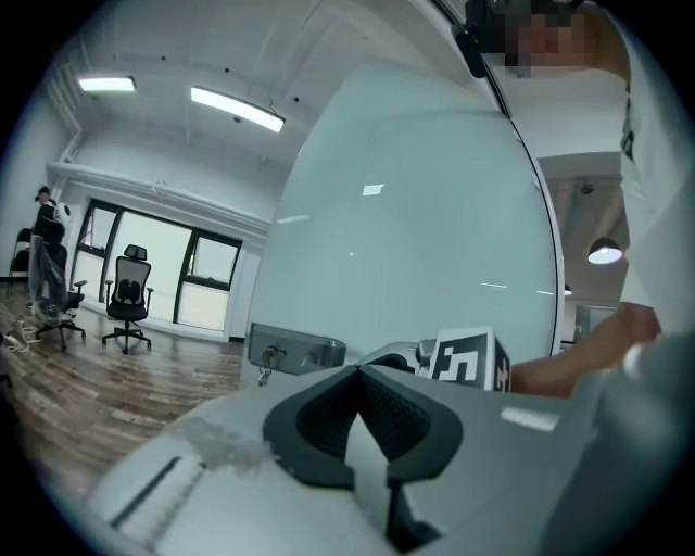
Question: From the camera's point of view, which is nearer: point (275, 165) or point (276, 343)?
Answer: point (276, 343)

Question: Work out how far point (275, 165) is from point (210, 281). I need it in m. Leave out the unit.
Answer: 2.31

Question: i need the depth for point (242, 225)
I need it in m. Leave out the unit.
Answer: 2.29

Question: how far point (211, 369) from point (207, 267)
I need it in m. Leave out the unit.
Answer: 1.69

